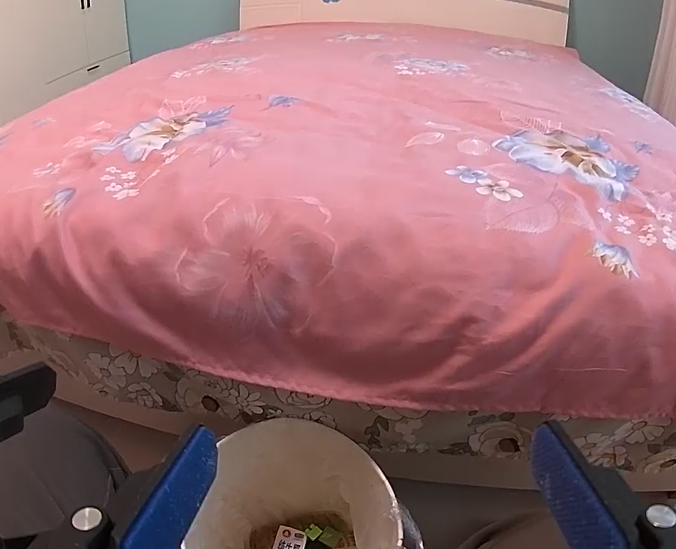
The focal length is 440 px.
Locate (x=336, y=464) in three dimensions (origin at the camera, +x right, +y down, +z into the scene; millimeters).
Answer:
(-4, 237, 511)

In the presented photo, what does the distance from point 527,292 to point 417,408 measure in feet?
0.489

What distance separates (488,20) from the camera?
6.241 ft

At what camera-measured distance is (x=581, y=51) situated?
1.873 m

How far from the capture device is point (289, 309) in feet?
1.283

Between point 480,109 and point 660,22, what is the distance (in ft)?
6.550

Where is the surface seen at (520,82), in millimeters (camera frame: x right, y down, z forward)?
(445, -494, 954)

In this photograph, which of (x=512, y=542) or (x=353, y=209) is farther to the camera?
(x=353, y=209)

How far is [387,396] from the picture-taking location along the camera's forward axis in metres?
0.397

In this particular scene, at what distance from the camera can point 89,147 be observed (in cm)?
60.4

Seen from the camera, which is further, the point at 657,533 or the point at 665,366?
the point at 665,366

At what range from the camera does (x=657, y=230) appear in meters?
0.386

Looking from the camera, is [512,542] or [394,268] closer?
[512,542]

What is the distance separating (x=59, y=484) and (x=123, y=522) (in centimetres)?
31.3

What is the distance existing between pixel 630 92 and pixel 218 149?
2.411 meters

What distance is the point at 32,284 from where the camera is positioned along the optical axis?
1.414 feet

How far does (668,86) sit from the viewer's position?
1553mm
